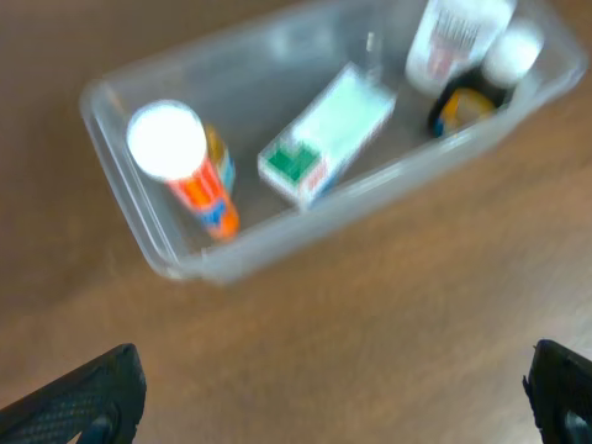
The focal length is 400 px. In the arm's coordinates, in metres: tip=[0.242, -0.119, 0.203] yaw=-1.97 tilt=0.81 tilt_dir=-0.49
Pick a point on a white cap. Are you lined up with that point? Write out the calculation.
White cap: at (164, 136)
Spot straight below the gripper: (311, 368)
Gap right in the image ≈ -0.078 m
Gap up in the image ≈ 0.104 m
Image right, in the arm's axes = (cos(yaw), sin(yaw)) = (cos(-1.97), sin(-1.97)) = (-0.389, -0.921)
Image up, in the arm's axes = (-sin(yaw), cos(yaw)) = (0.921, -0.389)
Move = gap right × image right + gap up × image up = -0.078 × (-0.389, -0.921) + 0.104 × (0.921, -0.389) = (0.126, 0.031) m
New position = tip + move = (0.242, -0.119) + (0.126, 0.031) = (0.368, -0.088) m
Length of the move = √(0.126² + 0.031²) = 0.130 m
Lined up (within 0.02 m)? 0.130 ≥ 0.02, so no
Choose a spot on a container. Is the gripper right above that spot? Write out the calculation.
Container: at (253, 73)
Spot straight below the gripper: (311, 368)
Gap right in the image ≈ -0.051 m
Gap up in the image ≈ 0.204 m
Image right, in the arm's axes = (cos(yaw), sin(yaw)) = (cos(-1.97), sin(-1.97)) = (-0.389, -0.921)
Image up, in the arm's axes = (-sin(yaw), cos(yaw)) = (0.921, -0.389)
Move = gap right × image right + gap up × image up = -0.051 × (-0.389, -0.921) + 0.204 × (0.921, -0.389) = (0.208, -0.032) m
New position = tip + move = (0.242, -0.119) + (0.208, -0.032) = (0.450, -0.151) m
Length of the move = √(0.208² + (-0.032)²) = 0.210 m
Lined up (within 0.02 m)? 0.210 ≥ 0.02, so no
